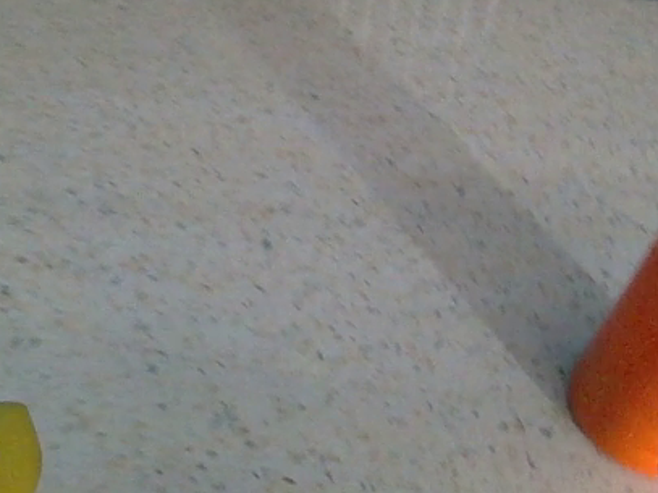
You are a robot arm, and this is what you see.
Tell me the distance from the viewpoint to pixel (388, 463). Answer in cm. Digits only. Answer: 21
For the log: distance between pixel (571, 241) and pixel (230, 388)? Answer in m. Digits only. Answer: 0.16
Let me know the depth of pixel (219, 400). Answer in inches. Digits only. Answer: 9
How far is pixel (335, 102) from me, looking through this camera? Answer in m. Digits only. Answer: 0.33
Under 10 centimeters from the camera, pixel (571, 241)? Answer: No
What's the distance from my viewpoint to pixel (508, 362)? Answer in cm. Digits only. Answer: 24
